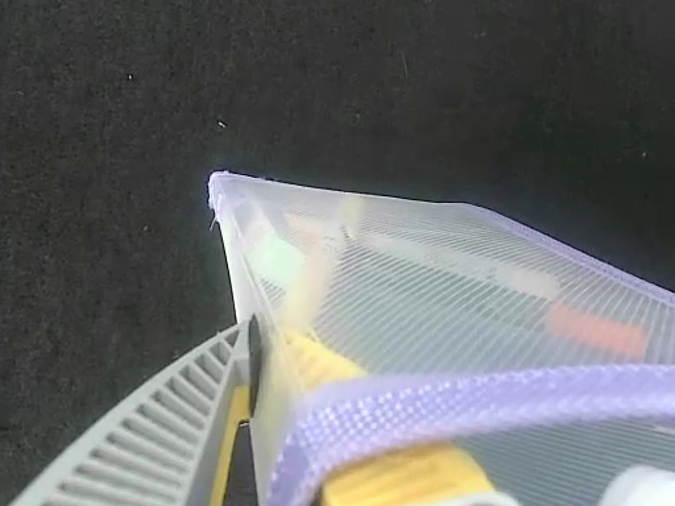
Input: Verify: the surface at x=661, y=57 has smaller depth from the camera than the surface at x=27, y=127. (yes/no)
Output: No
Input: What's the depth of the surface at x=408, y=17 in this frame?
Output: About 0.289 metres
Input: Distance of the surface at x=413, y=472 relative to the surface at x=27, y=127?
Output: About 0.246 metres
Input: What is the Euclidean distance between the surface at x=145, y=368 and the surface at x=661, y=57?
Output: About 0.301 metres
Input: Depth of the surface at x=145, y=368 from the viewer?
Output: About 0.280 metres
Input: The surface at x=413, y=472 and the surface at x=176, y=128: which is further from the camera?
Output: The surface at x=176, y=128
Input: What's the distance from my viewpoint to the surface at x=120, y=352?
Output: About 0.278 metres
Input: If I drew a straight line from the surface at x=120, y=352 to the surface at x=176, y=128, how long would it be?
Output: About 0.107 metres
